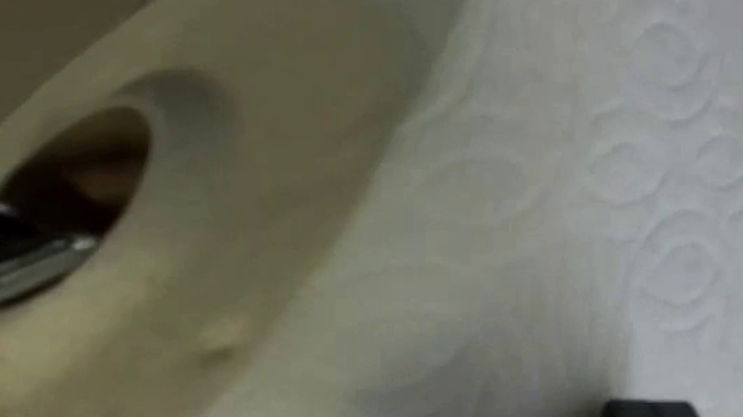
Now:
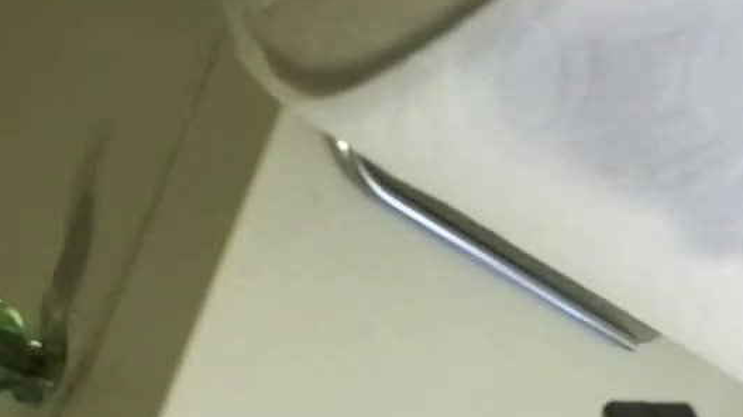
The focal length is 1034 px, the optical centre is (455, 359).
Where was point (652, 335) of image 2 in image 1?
out of view
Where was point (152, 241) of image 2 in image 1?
out of view
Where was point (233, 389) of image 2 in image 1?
out of view
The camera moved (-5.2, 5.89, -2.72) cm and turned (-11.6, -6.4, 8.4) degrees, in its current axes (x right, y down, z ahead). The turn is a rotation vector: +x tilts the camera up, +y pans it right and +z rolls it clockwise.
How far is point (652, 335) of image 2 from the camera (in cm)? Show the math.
Match in image 1: out of view, so can't triangulate
Depth ≈ 37.3 cm
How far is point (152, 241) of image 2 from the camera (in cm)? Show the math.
Match in image 1: out of view, so can't triangulate
Depth ≈ 28.7 cm
